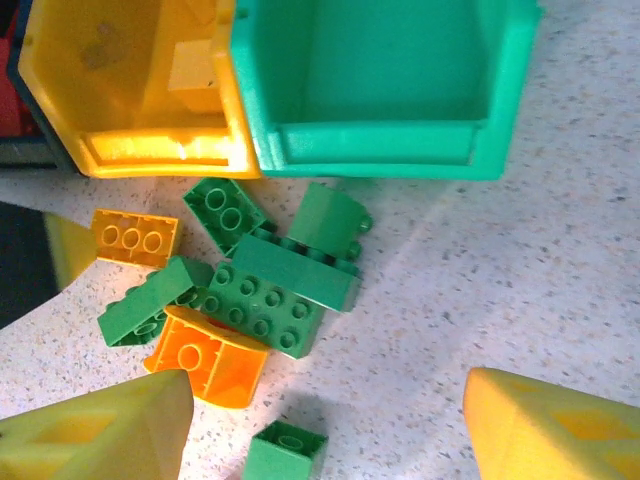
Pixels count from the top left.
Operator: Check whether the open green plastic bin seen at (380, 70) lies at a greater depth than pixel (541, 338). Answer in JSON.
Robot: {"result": true}
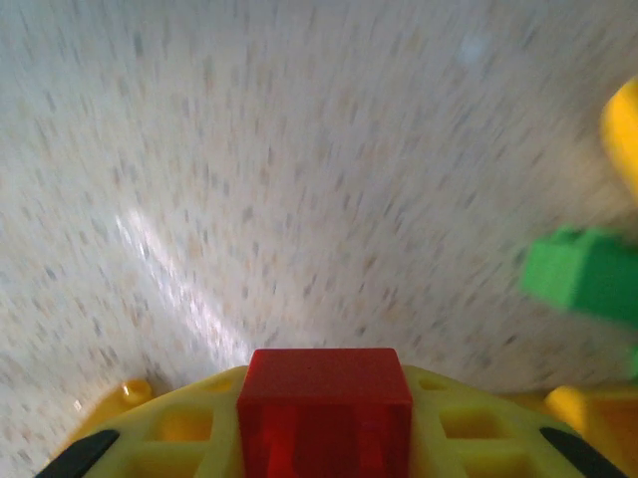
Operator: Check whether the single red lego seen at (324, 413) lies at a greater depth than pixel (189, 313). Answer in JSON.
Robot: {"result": false}
